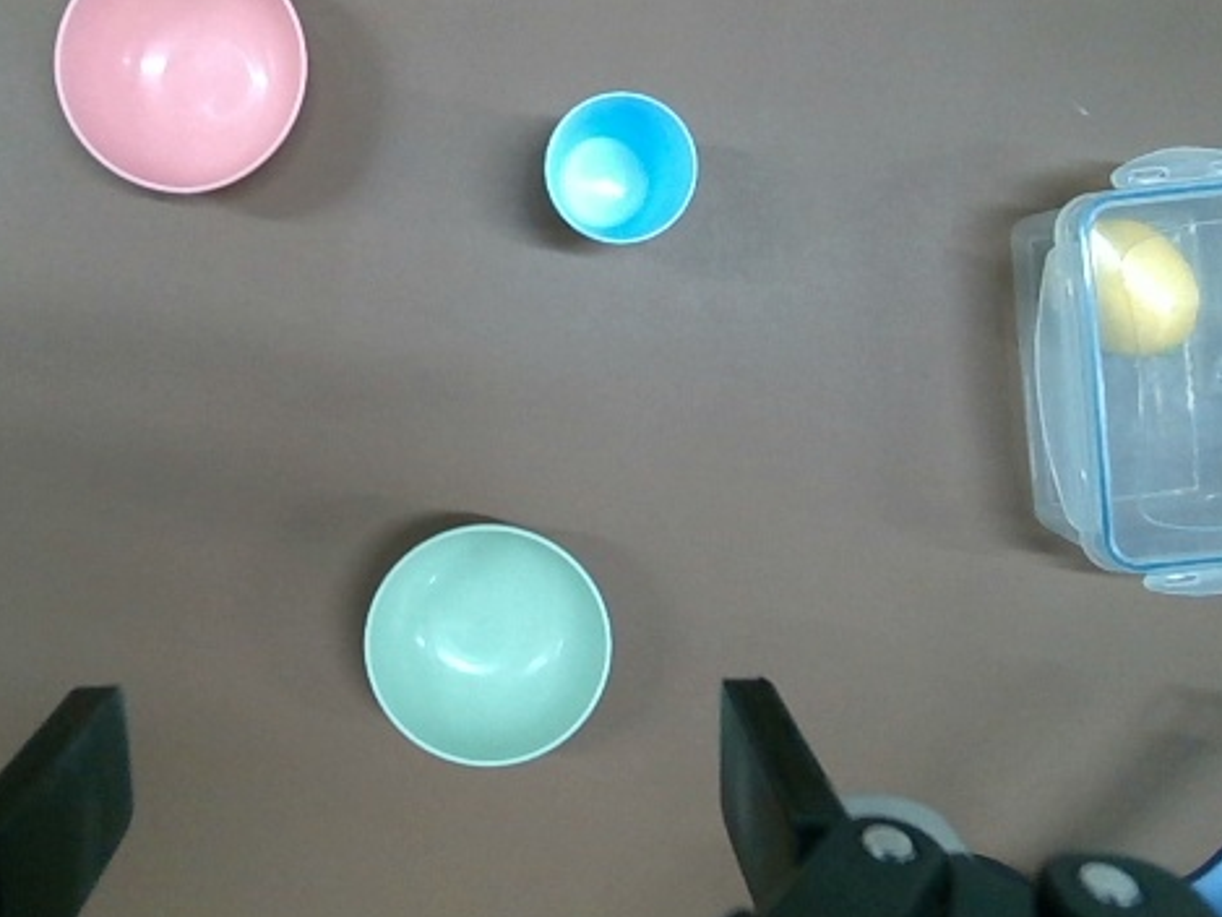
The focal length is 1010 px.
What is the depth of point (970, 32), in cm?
58.4
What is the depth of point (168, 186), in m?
0.546
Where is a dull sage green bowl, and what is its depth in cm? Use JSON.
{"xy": [488, 644], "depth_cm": 59.6}
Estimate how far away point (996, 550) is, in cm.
59.6
